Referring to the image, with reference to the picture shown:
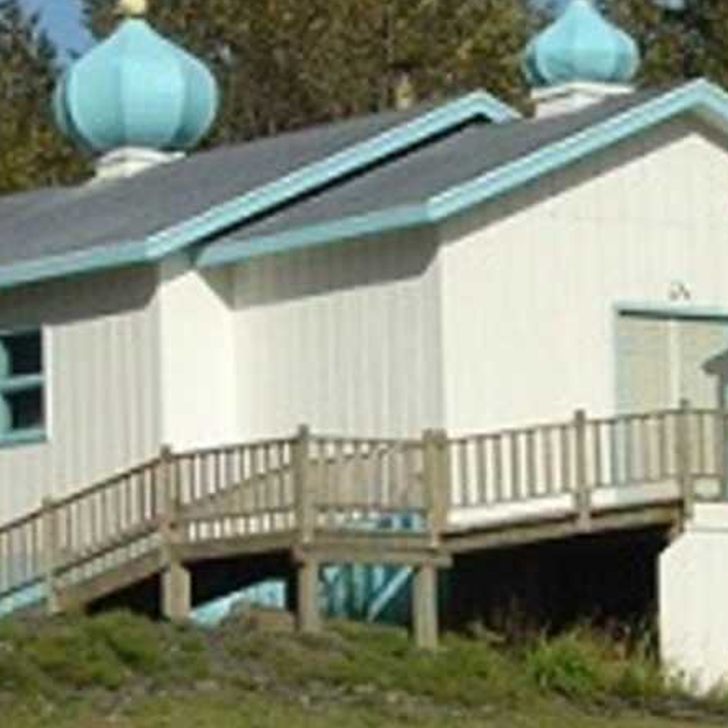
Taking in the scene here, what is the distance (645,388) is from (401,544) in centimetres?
408

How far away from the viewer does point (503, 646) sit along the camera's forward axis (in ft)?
102

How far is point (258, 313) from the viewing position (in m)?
34.0

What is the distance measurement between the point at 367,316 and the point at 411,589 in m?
2.53

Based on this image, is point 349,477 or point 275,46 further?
point 275,46

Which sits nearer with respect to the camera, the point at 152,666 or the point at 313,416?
the point at 152,666

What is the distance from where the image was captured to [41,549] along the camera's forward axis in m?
33.6

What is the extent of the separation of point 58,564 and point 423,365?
11.7ft

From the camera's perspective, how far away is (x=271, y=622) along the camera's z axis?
99.3 ft

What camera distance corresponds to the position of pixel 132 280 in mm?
34114

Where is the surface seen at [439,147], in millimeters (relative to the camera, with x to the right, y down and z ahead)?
(679, -1948, 35388)

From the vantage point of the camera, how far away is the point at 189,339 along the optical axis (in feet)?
111

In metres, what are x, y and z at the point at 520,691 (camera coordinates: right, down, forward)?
(1.12, 2.35, 28.32)

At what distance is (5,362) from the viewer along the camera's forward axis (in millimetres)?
36039

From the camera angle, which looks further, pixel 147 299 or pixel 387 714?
pixel 147 299

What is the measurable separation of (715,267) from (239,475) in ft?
16.9

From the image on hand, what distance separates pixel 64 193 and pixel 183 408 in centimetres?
635

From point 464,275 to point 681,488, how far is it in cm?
279

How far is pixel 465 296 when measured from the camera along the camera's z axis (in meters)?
32.4

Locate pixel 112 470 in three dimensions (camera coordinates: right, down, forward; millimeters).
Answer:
(-2192, 931, 34409)

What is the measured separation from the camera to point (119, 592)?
33.0m

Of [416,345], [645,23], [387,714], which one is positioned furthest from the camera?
[645,23]

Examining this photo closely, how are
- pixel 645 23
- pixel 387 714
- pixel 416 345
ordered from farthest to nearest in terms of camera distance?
pixel 645 23, pixel 416 345, pixel 387 714
